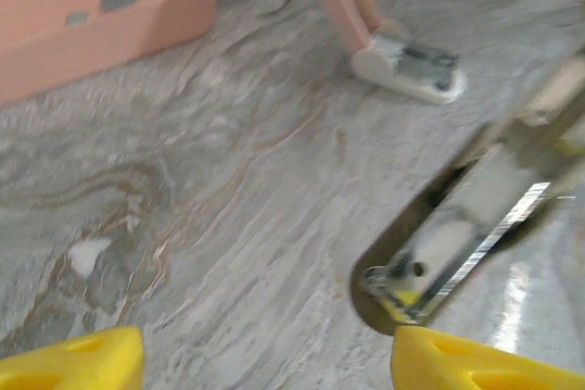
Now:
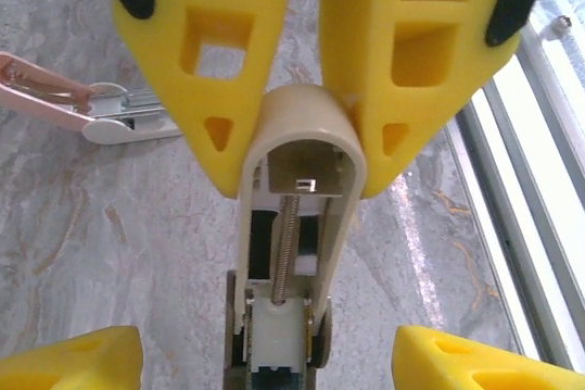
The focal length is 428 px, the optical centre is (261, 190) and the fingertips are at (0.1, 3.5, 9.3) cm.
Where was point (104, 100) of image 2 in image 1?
[388, 38]
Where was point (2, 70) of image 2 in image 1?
out of view
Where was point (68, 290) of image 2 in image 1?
[275, 176]
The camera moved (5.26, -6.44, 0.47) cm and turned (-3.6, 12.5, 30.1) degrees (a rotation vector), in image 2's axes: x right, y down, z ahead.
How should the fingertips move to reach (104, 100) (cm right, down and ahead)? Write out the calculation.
Match in image 1: (388, 38)
Lens distortion: small
Corrected for the turn = (388, 38) rotated by (3.6, -12.5, -30.1) degrees = (198, -9)
Disparity in y = -9 - 100 = -109 px
Pixels from centre = -9 - 190 = -199 px
Depth = (focal length × move down - pixels from centre × move ahead) / disparity = (428 × (-6.44) - (-199) × 0.47) / (-109) = (-2756.32 - (-93.53)) / (-109) = -2662.79 / (-109) = 24.4 cm
Right of the camera = (x - centre x) × depth / focal length = (104 - 261) × 24.4 / 428 = -9.0 cm
Down from the camera = (y - centre y) × depth / focal length = (100 - 190) × 24.4 / 428 = -5.1 cm
From the fingertips = (right, down, depth) - fingertips = (-9.0, -5.1, 24.4) - (0.1, 3.5, 9.3) = (-9.1, -8.6, 15.1) cm
Is that point where the fingertips would close? no
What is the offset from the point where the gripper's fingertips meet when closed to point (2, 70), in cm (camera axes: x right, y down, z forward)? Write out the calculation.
Match in image 1: out of view, so can't triangulate
Depth ≈ 20.4 cm
Right of the camera ≈ -12.5 cm
Down from the camera ≈ -5.8 cm
From the fingertips = (right, down, depth) - fingertips = (-12.5, -5.8, 20.4) - (0.1, 3.5, 9.3) = (-12.6, -9.3, 11.1) cm
Is that point where the fingertips would close? no
